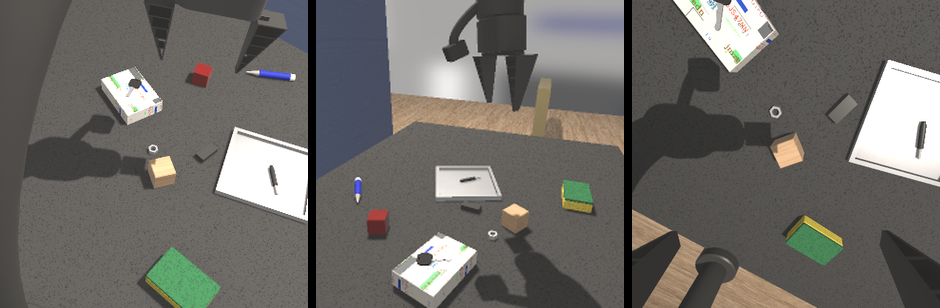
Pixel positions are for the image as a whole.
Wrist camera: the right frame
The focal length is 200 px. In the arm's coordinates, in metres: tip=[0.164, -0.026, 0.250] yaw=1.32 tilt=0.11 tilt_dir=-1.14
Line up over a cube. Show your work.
Cube: at (787, 150)
Where the gripper would land: (808, 124)
Gap right in the image ≈ -0.027 m
Gap up in the image ≈ -0.030 m
Image right, in the arm's axes = (cos(yaw), sin(yaw)) = (cos(1.32), sin(1.32)) = (0.248, 0.969)
Image up, in the arm's axes = (-sin(yaw), cos(yaw)) = (-0.969, 0.248)
Move = gap right * image right + gap up * image up = -0.027 * (0.248, 0.969) + (-0.030) * (-0.969, 0.248) = (0.022, -0.034) m
Goal = tip + move = (0.164, -0.026) + (0.022, -0.034) = (0.186, -0.060) m
Length of the move = sqrt(0.022^2 + (-0.034)^2) = 0.040 m
Already lined up (within 0.02 m)? 0.040 >= 0.02, so no
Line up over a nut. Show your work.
Nut: at (773, 113)
Where the gripper would land: (808, 124)
Gap right in the image ≈ -0.053 m
Gap up in the image ≈ 0.017 m
Image right, in the arm's axes = (cos(yaw), sin(yaw)) = (cos(1.32), sin(1.32)) = (0.248, 0.969)
Image up, in the arm's axes = (-sin(yaw), cos(yaw)) = (-0.969, 0.248)
Move = gap right * image right + gap up * image up = -0.053 * (0.248, 0.969) + 0.017 * (-0.969, 0.248) = (-0.030, -0.047) m
Goal = tip + move = (0.164, -0.026) + (-0.030, -0.047) = (0.134, -0.073) m
Length of the move = sqrt((-0.030)^2 + (-0.047)^2) = 0.056 m
Already lined up (within 0.02 m)? 0.056 >= 0.02, so no
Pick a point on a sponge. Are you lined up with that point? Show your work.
Sponge: at (814, 240)
Where the gripper would land: (808, 124)
Gap right in the image ≈ 0.016 m
Gap up in the image ≈ -0.209 m
Image right, in the arm's axes = (cos(yaw), sin(yaw)) = (cos(1.32), sin(1.32)) = (0.248, 0.969)
Image up, in the arm's axes = (-sin(yaw), cos(yaw)) = (-0.969, 0.248)
Move = gap right * image right + gap up * image up = 0.016 * (0.248, 0.969) + (-0.209) * (-0.969, 0.248) = (0.206, -0.036) m
Goal = tip + move = (0.164, -0.026) + (0.206, -0.036) = (0.370, -0.062) m
Length of the move = sqrt(0.206^2 + (-0.036)^2) = 0.209 m
Lined up (within 0.02 m)? 0.209 >= 0.02, so no
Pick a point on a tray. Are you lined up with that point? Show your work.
Tray: at (904, 115)
Where the gripper would land: (808, 124)
Gap right in the image ≈ 0.142 m
Gap up in the image ≈ 0.019 m
Image right, in the arm's axes = (cos(yaw), sin(yaw)) = (cos(1.32), sin(1.32)) = (0.248, 0.969)
Image up, in the arm's axes = (-sin(yaw), cos(yaw)) = (-0.969, 0.248)
Move = gap right * image right + gap up * image up = 0.142 * (0.248, 0.969) + 0.019 * (-0.969, 0.248) = (0.017, 0.142) m
Goal = tip + move = (0.164, -0.026) + (0.017, 0.142) = (0.181, 0.116) m
Length of the move = sqrt(0.017^2 + 0.142^2) = 0.143 m
Lined up (within 0.02 m)? 0.143 >= 0.02, so no
